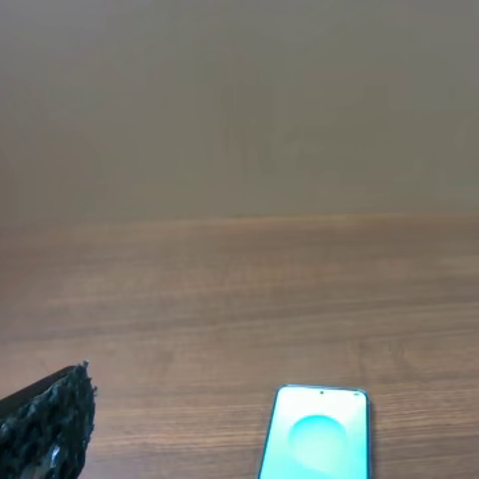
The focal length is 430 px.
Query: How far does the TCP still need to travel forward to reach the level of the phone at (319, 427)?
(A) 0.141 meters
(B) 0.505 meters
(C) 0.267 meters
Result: (A)
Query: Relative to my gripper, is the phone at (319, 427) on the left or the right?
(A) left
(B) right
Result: (B)
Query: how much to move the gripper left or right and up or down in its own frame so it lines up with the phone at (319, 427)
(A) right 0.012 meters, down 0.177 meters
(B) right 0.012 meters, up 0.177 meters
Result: (A)
